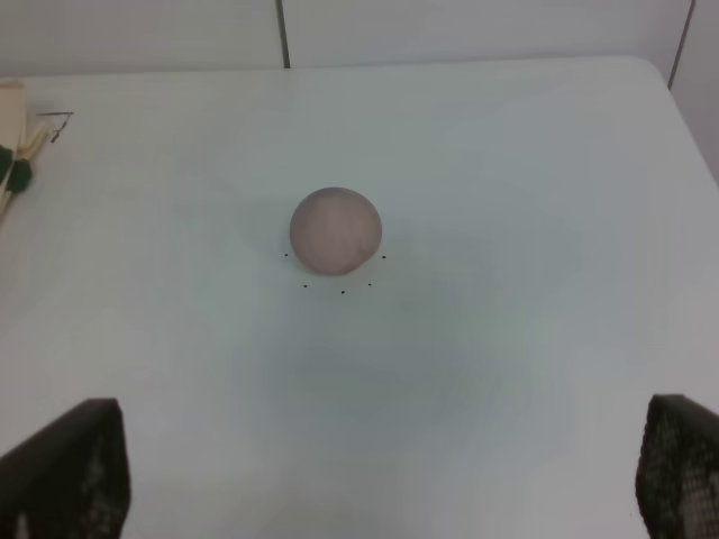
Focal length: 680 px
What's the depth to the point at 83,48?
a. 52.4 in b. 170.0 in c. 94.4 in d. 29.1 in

d

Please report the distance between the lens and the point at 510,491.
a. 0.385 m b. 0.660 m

a

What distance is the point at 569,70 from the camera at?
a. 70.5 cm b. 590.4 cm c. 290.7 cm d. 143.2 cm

a

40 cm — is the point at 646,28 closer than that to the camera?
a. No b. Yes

a

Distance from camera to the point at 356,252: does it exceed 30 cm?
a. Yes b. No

a

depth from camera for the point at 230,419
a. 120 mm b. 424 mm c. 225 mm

b

